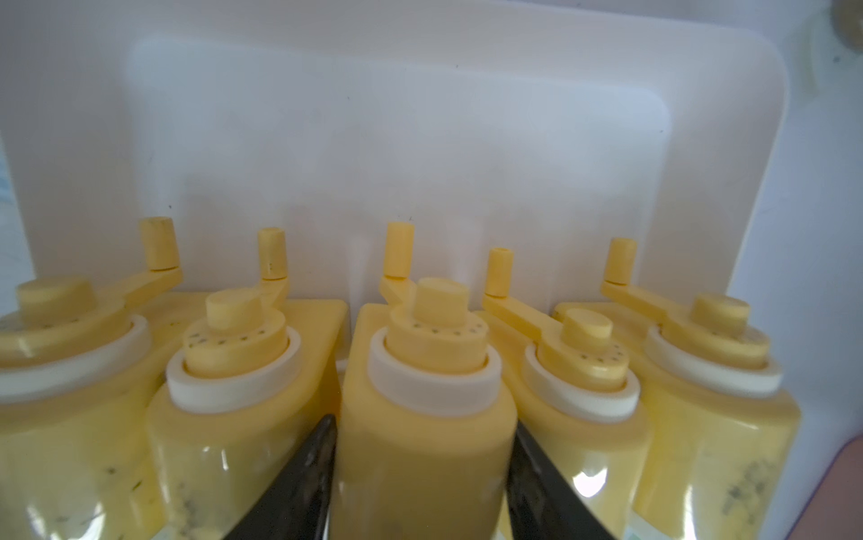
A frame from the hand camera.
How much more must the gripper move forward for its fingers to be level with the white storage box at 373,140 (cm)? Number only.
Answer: 8.8
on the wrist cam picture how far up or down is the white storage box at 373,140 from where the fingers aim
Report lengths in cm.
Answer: up: 7.2
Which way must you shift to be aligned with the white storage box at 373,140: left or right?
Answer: left
